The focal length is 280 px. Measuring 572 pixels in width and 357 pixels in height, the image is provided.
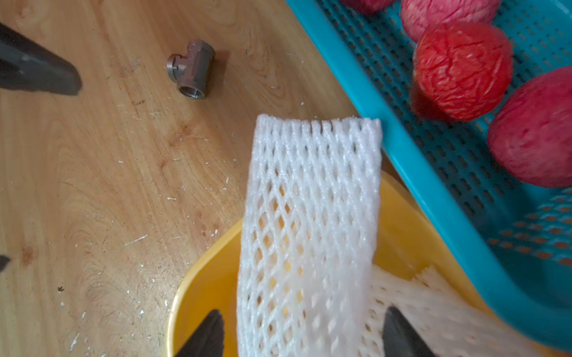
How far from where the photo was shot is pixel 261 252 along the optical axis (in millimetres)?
142

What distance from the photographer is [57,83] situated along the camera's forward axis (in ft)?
0.358

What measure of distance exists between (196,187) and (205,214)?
26 mm

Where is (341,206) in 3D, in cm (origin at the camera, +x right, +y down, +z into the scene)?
(2.5, 1.2, 12.7)

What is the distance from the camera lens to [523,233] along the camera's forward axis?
7.00 inches

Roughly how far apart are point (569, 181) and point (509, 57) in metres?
0.083

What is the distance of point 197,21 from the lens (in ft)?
1.021

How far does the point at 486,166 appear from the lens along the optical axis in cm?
21.2

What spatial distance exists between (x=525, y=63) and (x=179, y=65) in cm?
30.8

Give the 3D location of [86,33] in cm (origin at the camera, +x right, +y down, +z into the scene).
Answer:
(-23.0, -15.9, 33.8)

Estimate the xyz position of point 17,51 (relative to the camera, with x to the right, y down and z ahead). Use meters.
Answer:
(-0.088, -0.039, 0.097)

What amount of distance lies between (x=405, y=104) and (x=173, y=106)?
0.223 meters

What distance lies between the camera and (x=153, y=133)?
28.6 centimetres

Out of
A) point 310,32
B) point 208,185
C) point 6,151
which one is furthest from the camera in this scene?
point 6,151

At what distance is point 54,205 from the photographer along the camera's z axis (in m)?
0.287

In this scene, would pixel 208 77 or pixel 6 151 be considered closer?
pixel 208 77

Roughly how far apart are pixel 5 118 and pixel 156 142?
0.613 ft

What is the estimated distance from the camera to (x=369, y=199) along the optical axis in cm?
12.3

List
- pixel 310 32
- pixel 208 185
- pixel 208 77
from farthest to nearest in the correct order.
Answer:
pixel 208 77 > pixel 208 185 > pixel 310 32

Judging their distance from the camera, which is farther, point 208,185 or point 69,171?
point 69,171

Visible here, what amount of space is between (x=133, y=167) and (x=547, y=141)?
326 mm

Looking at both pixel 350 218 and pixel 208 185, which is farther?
pixel 208 185

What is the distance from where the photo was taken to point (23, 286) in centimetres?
27.1
